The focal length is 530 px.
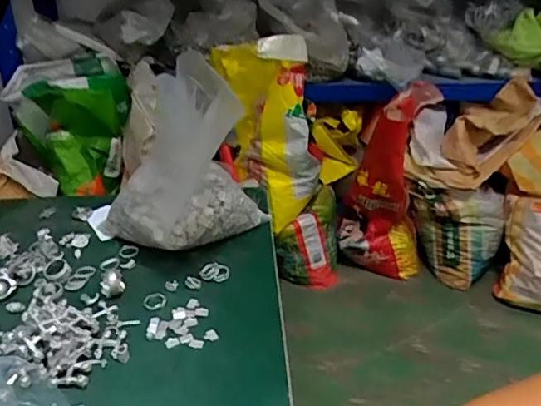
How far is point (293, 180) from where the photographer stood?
153.3 cm

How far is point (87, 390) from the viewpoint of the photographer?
44.3 cm

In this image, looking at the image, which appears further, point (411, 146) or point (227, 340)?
point (411, 146)

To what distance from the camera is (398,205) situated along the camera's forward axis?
1598mm

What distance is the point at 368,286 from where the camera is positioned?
1713 millimetres

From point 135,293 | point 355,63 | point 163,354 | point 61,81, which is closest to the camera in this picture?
point 163,354

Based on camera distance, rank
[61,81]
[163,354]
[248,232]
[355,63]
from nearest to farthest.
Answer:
[163,354] < [248,232] < [61,81] < [355,63]

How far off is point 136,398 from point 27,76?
1.345 metres

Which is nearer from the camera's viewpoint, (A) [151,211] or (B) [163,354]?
(B) [163,354]

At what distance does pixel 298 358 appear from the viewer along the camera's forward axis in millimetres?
1401

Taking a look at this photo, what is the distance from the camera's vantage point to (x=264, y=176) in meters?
1.541

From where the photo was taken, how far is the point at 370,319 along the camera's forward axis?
156.5cm

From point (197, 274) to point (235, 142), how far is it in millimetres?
1062

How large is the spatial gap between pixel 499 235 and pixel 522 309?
24.8cm

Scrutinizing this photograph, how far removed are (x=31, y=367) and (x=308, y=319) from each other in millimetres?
1115

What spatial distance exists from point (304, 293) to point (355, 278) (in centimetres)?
21.9

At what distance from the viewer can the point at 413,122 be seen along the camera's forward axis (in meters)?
1.692

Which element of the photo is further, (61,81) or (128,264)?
(61,81)

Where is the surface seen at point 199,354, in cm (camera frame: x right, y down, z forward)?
(-6.5, 13.7, 47.8)

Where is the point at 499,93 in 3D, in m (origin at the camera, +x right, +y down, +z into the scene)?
(0.755, -0.361, 1.743)

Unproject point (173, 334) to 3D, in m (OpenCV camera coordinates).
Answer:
(-0.091, 0.124, 0.495)

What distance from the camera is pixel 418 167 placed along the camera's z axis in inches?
66.82

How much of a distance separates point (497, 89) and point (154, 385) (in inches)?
64.71
